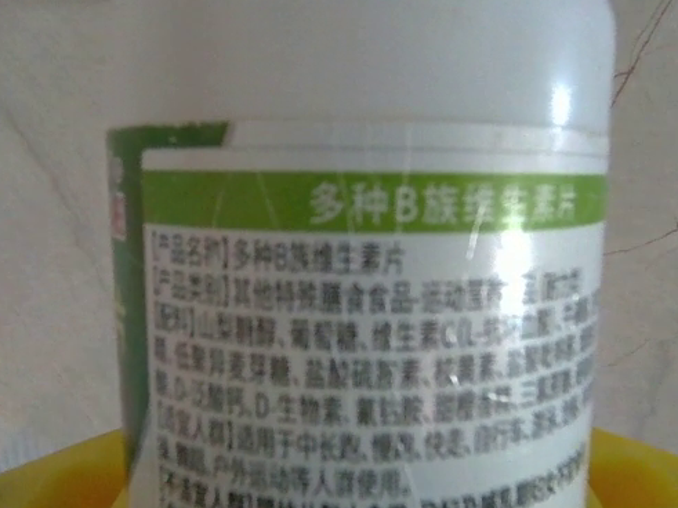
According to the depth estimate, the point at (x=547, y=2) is 4.7 centimetres from the camera.
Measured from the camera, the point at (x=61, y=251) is 18.8 centimetres away.
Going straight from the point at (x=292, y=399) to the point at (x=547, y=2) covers 4.2 centimetres.
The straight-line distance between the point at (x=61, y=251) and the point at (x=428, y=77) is 17.8 centimetres.
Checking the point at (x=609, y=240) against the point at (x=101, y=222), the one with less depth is the point at (x=609, y=240).
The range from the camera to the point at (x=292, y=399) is 4.6 centimetres.
